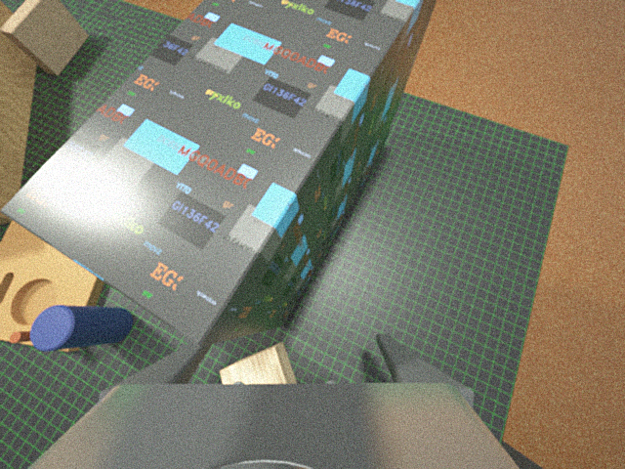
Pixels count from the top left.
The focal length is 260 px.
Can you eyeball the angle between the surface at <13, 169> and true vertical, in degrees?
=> approx. 0°
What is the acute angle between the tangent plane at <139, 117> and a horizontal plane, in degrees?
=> approx. 0°
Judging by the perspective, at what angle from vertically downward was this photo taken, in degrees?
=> approx. 18°
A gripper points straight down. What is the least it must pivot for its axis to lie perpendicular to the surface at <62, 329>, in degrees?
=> approx. 1°
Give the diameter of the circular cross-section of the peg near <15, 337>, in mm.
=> approx. 8 mm
